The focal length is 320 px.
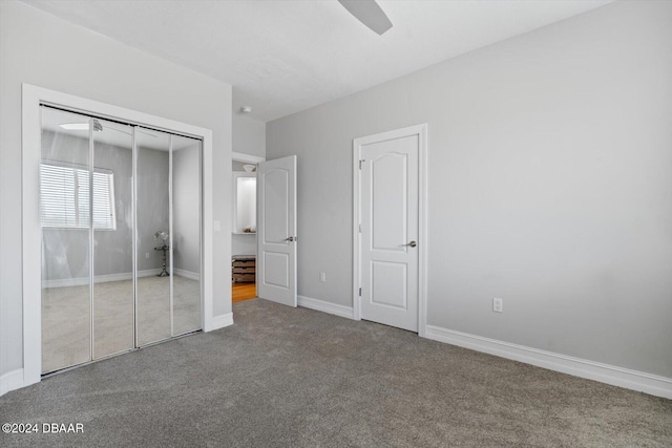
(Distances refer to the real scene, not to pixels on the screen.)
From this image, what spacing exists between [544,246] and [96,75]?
396cm

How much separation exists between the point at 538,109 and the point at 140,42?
11.3ft

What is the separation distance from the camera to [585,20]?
7.88ft

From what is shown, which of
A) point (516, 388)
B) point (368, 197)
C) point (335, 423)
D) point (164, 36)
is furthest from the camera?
point (368, 197)

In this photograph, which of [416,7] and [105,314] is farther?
[105,314]

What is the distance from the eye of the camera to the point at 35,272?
90.5 inches

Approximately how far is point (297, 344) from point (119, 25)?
311 centimetres

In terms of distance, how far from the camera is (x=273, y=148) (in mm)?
4805

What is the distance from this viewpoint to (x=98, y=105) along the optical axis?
2.60 meters

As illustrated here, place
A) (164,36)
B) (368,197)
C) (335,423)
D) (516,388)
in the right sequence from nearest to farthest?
(335,423)
(516,388)
(164,36)
(368,197)

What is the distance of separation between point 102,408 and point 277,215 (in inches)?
116

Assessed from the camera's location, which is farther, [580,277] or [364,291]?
[364,291]

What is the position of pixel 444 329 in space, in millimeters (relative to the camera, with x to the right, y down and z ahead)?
(1077, 1051, 3125)

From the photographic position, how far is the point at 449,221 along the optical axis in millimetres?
3098

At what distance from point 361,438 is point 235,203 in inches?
230

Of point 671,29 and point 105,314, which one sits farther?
point 105,314

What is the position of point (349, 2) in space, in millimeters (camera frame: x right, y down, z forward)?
(73, -1237, 1762)

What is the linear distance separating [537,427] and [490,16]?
2.85 m

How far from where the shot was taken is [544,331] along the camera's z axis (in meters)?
2.59

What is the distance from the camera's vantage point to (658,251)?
2.16 m

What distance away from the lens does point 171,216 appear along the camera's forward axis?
3131 millimetres

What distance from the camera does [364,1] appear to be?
175cm

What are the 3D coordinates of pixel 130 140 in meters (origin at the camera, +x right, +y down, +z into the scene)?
(-1.86, -0.76, 2.85)
